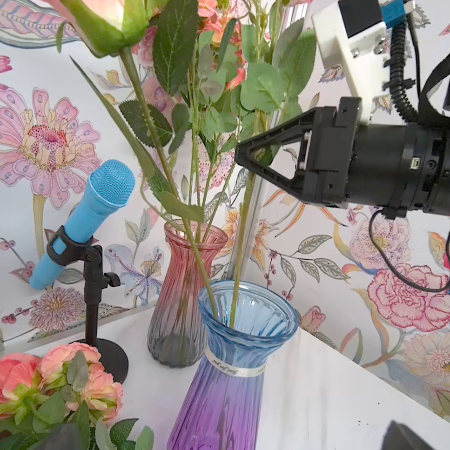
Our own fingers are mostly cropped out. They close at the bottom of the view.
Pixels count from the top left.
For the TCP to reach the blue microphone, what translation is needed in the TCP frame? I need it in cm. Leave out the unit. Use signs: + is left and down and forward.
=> [13.5, -0.9, 29.1]
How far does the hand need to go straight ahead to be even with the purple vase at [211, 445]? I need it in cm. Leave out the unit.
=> 15.1
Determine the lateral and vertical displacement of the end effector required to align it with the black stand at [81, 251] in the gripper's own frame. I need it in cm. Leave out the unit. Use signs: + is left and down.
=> [19.7, 7.9]
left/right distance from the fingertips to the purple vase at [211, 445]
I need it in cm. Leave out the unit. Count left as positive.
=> 2.3
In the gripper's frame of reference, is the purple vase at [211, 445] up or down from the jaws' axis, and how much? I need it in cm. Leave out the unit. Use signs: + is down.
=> 21.5
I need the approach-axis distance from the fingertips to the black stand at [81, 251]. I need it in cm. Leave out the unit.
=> 30.8
